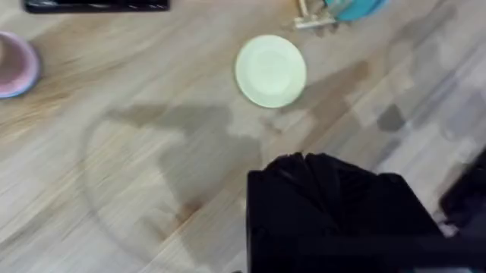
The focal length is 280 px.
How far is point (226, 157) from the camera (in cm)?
41.7
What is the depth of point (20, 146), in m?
0.35
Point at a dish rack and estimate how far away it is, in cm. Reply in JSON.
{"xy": [313, 20], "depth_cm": 44.3}
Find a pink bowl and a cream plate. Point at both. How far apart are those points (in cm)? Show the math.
Pink bowl: at (15, 64), depth ≈ 33.7 cm
Cream plate: at (271, 70), depth ≈ 43.6 cm
Difference in the image plane ≈ 32.4 cm
Depth difference = 43.6 - 33.7 = 9.9 cm
Total distance = √(difference in the image plane² + depth difference²) = √(32.4² + 9.9²) = 33.9 cm
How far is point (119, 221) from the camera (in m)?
0.38
